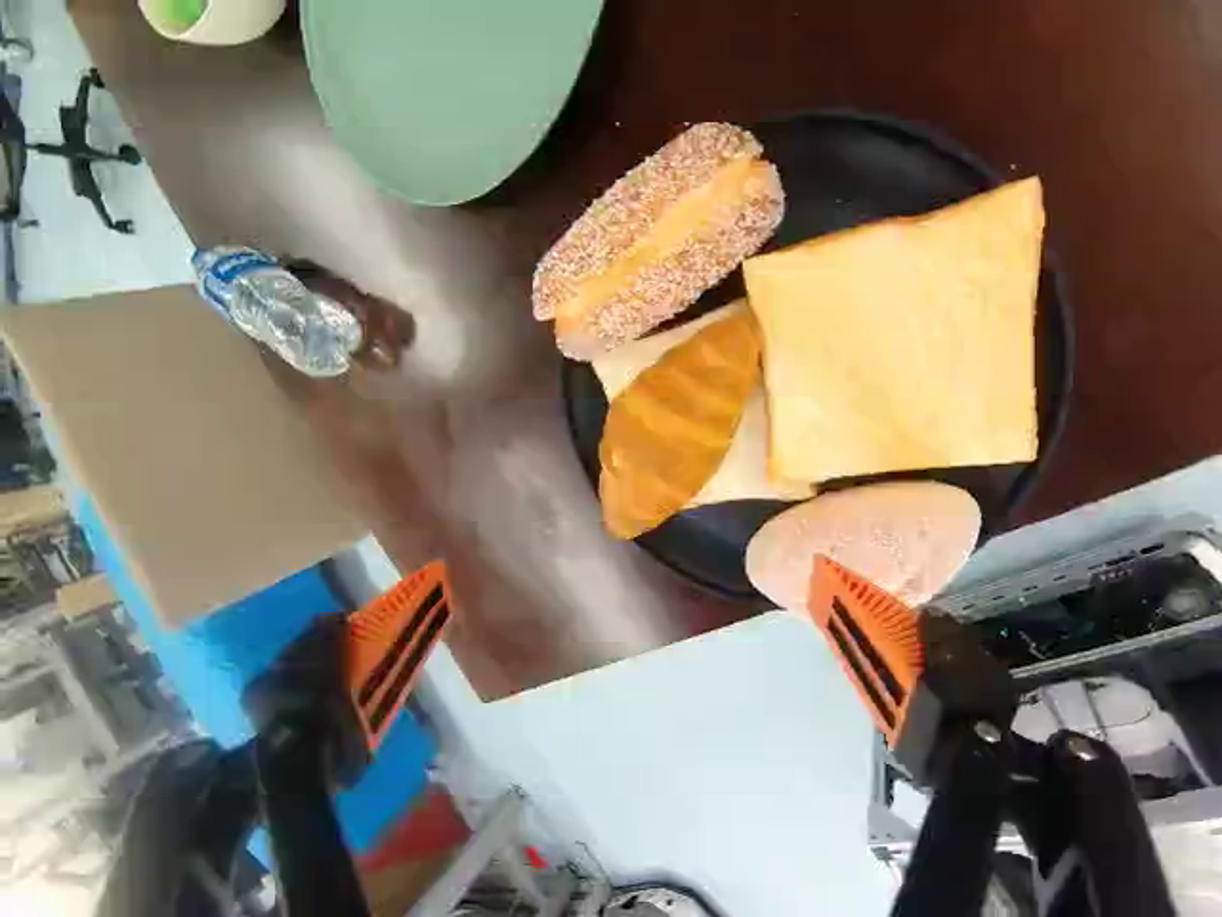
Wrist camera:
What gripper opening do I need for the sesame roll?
6.1 cm, roughly.

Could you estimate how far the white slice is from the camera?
I'd say 25.0 cm.

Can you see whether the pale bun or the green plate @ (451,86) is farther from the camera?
The green plate is the farther one.

